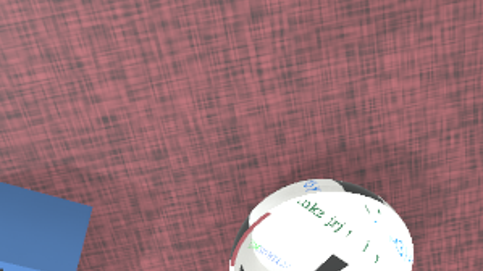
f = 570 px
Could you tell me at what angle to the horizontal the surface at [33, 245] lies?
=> about 90 degrees
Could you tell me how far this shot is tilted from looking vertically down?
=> about 29 degrees
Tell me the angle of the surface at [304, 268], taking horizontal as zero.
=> about 0 degrees
